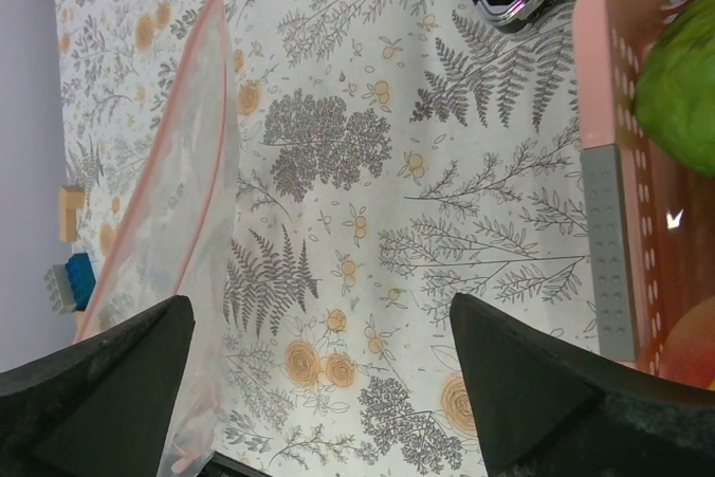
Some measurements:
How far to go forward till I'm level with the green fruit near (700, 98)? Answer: 0.058 metres
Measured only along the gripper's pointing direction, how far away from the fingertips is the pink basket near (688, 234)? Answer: 0.062 metres
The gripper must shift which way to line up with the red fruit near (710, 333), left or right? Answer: Right
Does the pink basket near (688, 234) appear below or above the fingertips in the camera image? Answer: Above
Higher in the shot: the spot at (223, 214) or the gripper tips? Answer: The spot at (223, 214)
